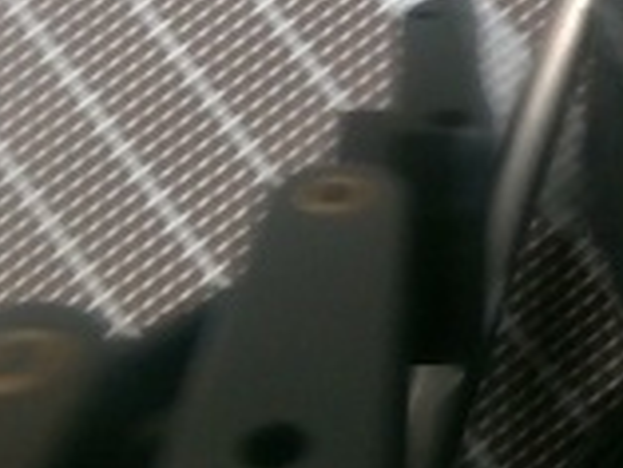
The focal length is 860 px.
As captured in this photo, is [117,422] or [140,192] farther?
[140,192]

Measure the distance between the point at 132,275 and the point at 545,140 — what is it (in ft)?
0.179

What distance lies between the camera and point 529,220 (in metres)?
0.101

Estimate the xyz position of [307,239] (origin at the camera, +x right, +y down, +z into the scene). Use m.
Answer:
(0.000, 0.000, 0.073)

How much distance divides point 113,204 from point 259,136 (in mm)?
20

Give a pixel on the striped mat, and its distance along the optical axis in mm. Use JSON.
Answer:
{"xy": [33, 73], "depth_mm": 118}

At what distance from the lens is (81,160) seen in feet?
0.384

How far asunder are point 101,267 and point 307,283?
54 mm

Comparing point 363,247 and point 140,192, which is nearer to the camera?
point 363,247

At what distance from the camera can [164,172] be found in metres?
0.115

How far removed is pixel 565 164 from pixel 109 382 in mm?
58

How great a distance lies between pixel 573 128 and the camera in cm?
9.8

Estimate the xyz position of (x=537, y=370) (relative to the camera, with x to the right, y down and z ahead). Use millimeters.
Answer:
(28, 17, 107)

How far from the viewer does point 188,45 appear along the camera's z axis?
11.4 centimetres

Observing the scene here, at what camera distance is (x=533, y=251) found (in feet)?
0.347

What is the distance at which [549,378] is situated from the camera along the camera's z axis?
0.106 m

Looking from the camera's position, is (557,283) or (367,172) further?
(557,283)

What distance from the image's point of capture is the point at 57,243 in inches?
4.63
